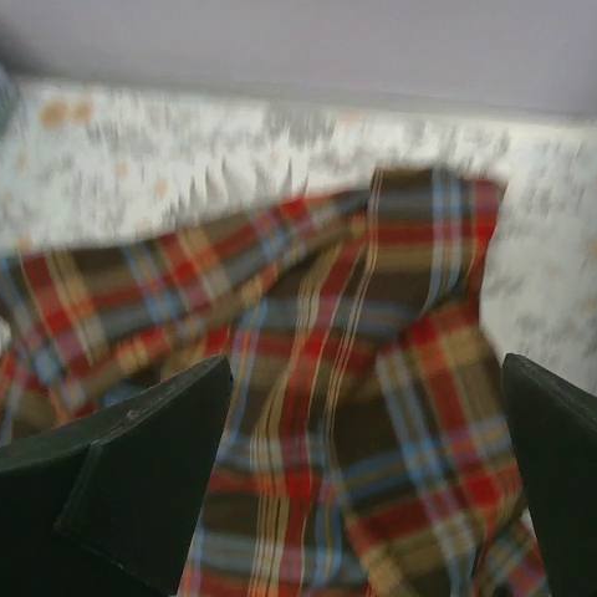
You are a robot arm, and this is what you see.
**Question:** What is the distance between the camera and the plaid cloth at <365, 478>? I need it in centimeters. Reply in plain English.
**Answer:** It's roughly 31.9 cm from the lens.

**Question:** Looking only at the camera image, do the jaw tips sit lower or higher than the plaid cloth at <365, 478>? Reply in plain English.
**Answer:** In the camera image, the jaw tips appear higher than the plaid cloth at <365, 478>.

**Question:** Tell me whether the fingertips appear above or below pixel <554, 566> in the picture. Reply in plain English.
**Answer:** In the picture, the fingertips are above pixel <554, 566>.

